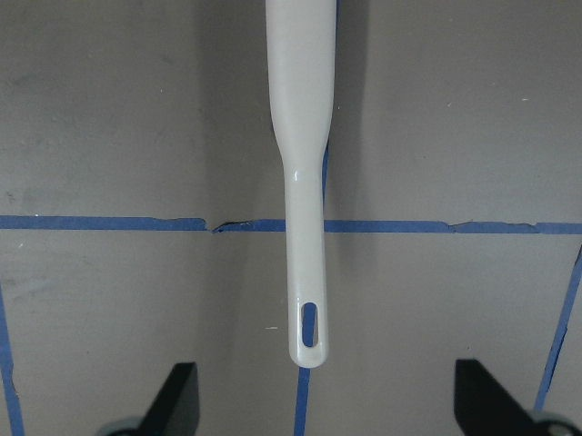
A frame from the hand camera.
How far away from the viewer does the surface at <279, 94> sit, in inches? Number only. 9.7
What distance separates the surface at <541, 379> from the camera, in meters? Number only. 0.403
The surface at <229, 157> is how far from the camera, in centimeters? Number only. 30.0
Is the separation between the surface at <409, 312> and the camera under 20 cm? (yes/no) No.
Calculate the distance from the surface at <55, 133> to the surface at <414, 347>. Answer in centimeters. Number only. 32.8
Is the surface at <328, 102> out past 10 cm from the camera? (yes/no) Yes.
